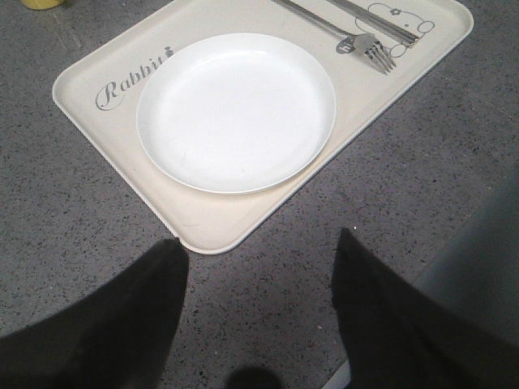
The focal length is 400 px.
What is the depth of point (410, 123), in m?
0.369
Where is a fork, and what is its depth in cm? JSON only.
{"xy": [370, 49], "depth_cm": 41.2}
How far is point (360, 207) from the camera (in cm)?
33.2
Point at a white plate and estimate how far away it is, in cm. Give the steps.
Position in the image: (234, 109)
Endpoints: (137, 113), (335, 113)
Span in pixels = 335 − 137 = 198 px
True span ≈ 18.3 cm
Distance from the camera = focal length × true span ÷ span in pixels = 400 × 18.3 ÷ 198 = 37.0 cm
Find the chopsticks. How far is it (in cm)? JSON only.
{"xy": [381, 25], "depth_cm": 43.0}
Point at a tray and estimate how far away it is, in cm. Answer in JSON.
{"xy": [210, 235], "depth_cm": 32.8}
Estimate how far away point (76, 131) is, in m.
0.392
